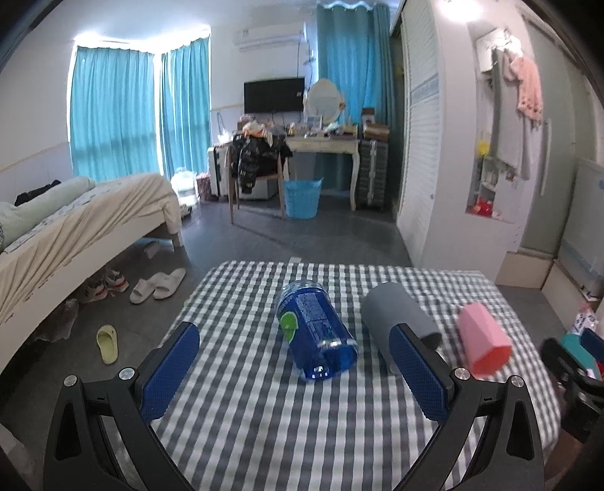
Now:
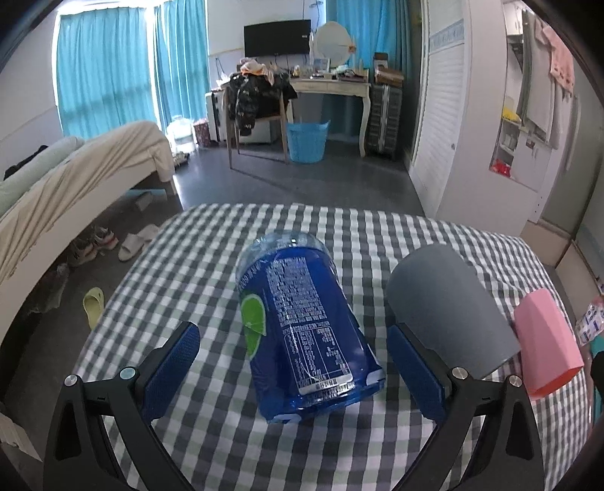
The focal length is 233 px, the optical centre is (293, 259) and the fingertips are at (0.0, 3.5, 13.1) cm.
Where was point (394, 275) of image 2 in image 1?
[362, 301]
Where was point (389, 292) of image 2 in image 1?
[361, 312]
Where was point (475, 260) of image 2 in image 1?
[428, 291]
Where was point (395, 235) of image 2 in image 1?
[369, 280]
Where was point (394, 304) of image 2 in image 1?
[367, 321]
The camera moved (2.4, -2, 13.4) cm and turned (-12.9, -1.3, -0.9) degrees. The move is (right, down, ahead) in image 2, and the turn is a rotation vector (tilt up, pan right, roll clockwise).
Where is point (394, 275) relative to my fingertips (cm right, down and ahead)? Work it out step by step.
Match in image 1: (362, 301)
Lens distortion: small
Corrected for the turn = (362, 301) rotated by (12.9, 1.3, 0.9) degrees = (366, 249)
Shift in x = 366 - 394 = -28 px
Pixels from centre = 366 - 293 = 73 px
Depth = (focal length × move right - pixels from centre × move ahead) / shift = (233 × 2.4 - 73 × 13.4) / (-28) = (559.2 - 978.2) / (-28) = -419 / (-28) = 15.0 cm
Right of the camera ≈ 7.0 cm
Down from the camera ≈ 1.1 cm
Offset = (right, down, depth) - fingertips = (7.0, 1.1, 15.0) - (0.0, 3.5, 13.1) = (7.0, -2.4, 1.9) cm
Between the fingers? no
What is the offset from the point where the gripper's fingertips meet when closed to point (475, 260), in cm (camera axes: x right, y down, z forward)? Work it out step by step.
Match in image 1: (428, 291)
Lens distortion: too large to triangulate
Depth ≈ 22.1 cm
Right of the camera ≈ 22.3 cm
Down from the camera ≈ 0.1 cm
Offset = (right, down, depth) - fingertips = (22.3, 0.1, 22.1) - (0.0, 3.5, 13.1) = (22.3, -3.4, 9.0) cm
Between the fingers? no
